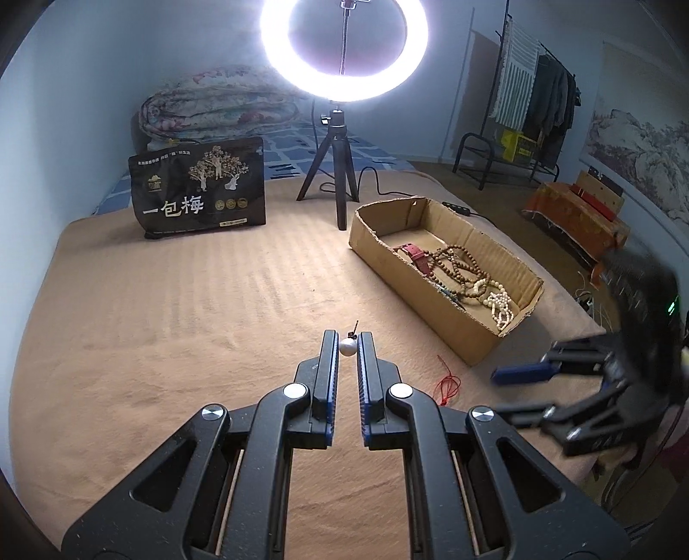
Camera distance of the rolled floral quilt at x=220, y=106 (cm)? about 84.2 centimetres
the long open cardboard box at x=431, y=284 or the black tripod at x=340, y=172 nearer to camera the long open cardboard box
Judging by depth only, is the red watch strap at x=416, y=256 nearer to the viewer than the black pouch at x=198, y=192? yes
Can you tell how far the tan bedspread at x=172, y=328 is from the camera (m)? about 0.254 metres
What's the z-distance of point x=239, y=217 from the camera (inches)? about 16.0 inches
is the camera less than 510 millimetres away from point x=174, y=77 no
